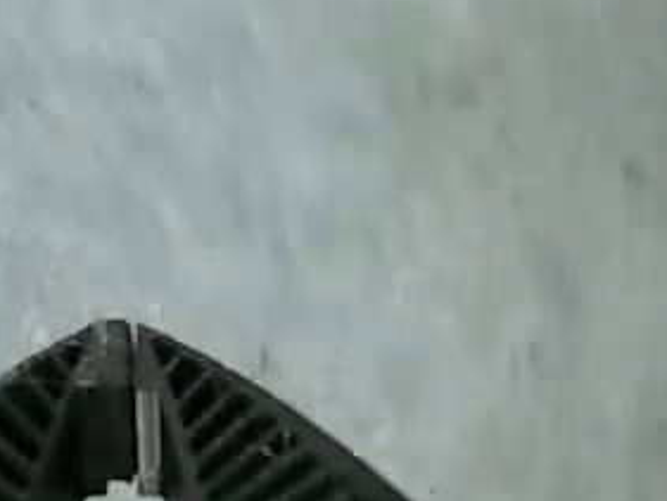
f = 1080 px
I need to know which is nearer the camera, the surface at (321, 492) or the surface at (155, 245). That's the surface at (321, 492).
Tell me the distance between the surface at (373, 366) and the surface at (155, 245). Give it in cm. 5.9 centimetres
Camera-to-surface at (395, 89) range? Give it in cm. Somewhere near 25.5 centimetres.
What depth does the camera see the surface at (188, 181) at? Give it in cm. The surface at (188, 181) sits about 24.8 centimetres away.
